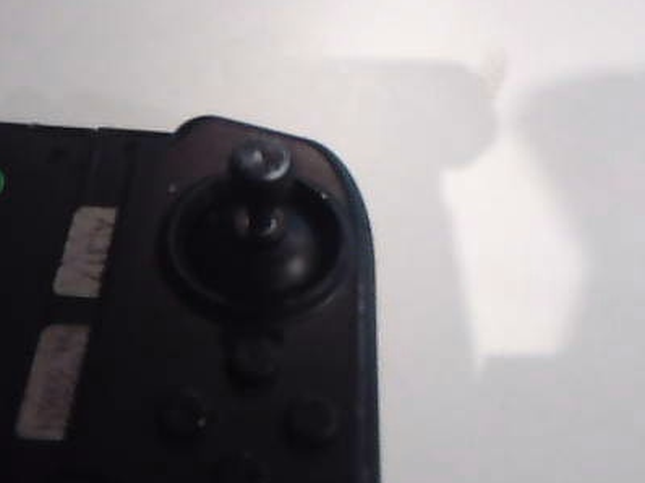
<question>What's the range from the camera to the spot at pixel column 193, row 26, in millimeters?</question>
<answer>203</answer>
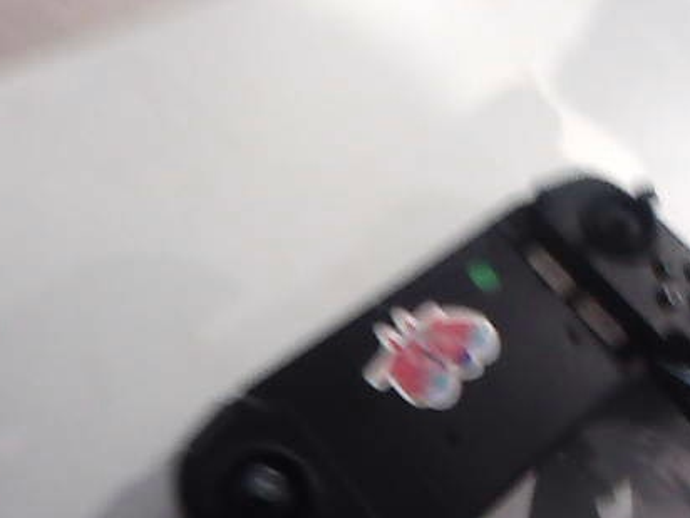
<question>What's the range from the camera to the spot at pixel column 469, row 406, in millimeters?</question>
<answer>262</answer>
